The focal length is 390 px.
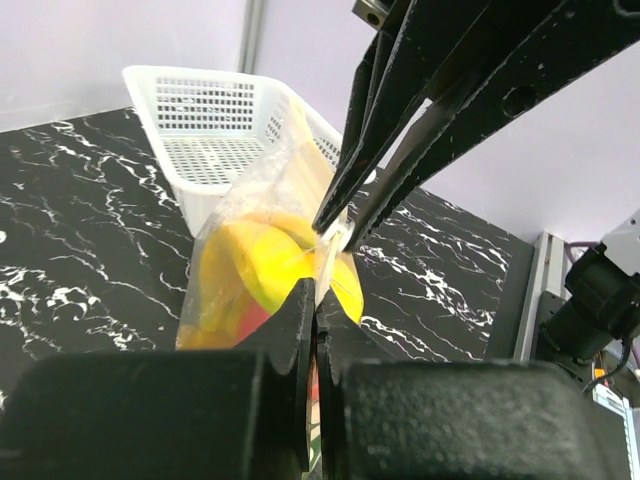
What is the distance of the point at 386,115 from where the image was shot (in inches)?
4.88

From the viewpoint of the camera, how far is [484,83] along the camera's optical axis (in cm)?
11.1

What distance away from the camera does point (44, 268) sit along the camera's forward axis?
1.281 ft

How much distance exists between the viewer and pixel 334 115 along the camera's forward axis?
855 millimetres

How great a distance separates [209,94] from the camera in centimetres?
65.4

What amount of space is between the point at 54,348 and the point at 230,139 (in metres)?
0.46

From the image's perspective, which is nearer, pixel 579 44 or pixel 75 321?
pixel 579 44

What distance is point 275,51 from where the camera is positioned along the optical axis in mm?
854

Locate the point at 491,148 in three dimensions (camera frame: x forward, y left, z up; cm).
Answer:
(72.9, -32.0, 17.9)

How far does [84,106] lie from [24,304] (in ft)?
1.36

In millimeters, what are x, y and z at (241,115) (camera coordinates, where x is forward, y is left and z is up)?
(697, 143, 230)

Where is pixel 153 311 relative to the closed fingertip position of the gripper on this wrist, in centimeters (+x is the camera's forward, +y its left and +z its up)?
(23.6, 16.5, -4.8)

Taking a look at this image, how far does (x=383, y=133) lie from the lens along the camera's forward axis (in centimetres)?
12.7

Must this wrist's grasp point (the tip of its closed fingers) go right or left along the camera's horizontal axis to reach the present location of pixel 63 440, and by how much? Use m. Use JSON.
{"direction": "left", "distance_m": 0.018}

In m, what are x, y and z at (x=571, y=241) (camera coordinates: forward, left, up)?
(0.736, -0.476, 0.004)

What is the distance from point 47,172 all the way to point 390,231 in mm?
483

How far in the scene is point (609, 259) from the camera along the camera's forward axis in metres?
0.41

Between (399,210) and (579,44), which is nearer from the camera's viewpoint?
(579,44)

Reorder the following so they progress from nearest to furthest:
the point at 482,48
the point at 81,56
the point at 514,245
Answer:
the point at 482,48, the point at 81,56, the point at 514,245

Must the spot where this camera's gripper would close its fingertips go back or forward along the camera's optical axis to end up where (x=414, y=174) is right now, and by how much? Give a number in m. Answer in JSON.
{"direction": "back", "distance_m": 0.018}

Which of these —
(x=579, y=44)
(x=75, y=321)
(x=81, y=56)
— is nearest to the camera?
(x=579, y=44)

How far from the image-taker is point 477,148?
0.74m

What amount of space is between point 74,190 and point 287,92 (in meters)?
0.36

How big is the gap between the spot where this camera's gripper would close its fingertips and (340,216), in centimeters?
3.1

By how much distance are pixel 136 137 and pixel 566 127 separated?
2.357 feet

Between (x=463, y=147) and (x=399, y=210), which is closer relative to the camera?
(x=463, y=147)

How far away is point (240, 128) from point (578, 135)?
0.59 m
